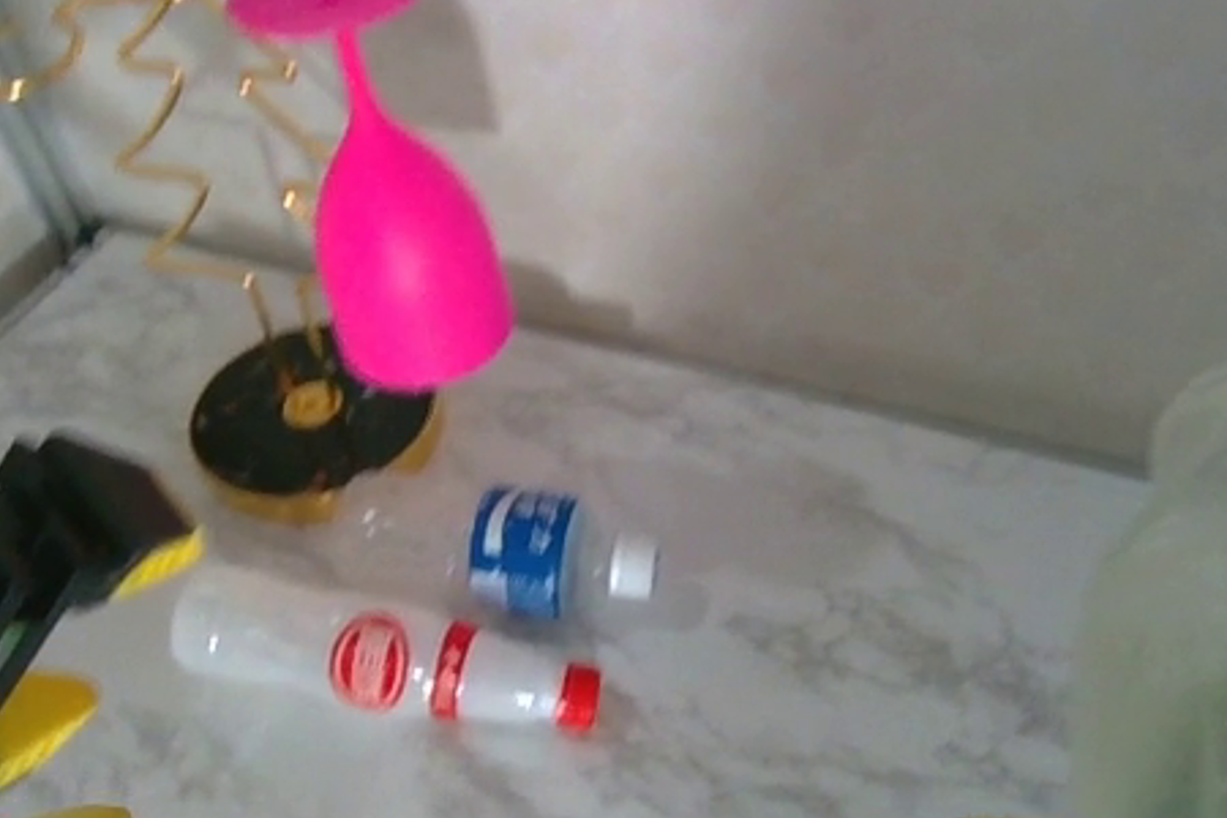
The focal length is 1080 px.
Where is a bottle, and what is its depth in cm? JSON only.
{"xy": [252, 625], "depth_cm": 50.3}
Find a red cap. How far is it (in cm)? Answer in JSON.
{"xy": [579, 691], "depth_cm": 49.8}
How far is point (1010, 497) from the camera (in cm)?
58.2
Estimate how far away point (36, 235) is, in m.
0.871
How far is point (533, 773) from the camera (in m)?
0.503
